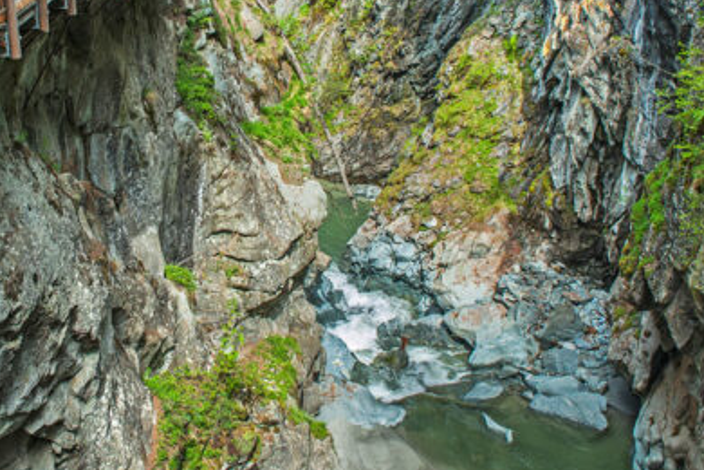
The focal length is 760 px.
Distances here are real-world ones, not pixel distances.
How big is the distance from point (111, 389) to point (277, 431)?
143 inches

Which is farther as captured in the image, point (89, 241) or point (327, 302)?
point (327, 302)

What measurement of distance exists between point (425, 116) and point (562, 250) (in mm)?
9489

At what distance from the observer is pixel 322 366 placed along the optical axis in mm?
18235

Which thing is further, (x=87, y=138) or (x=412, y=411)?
(x=412, y=411)

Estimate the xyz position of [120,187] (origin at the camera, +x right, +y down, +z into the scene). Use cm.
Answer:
(-418, -84, 1333)

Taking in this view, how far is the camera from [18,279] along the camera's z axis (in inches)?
333

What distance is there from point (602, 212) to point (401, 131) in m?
10.7

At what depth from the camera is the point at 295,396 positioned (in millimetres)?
15228

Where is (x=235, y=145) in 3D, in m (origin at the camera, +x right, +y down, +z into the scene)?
(-2.75, -2.10, 17.72)

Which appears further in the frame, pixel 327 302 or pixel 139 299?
pixel 327 302

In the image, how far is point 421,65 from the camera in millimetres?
32128

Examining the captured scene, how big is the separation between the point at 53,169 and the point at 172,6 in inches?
311

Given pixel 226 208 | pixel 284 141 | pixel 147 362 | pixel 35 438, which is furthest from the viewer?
pixel 284 141

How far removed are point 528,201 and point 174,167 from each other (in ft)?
42.1

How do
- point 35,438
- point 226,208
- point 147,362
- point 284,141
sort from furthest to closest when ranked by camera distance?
point 284,141
point 226,208
point 147,362
point 35,438

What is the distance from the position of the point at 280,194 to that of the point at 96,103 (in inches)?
256

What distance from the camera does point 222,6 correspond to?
21.8 m

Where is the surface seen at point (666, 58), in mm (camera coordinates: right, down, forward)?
(6776, -3925, 17876)

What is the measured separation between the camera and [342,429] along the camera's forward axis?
649 inches

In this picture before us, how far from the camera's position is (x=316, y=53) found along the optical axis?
3378 centimetres

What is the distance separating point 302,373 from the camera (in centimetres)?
1646

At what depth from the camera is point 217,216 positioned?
16.5 metres
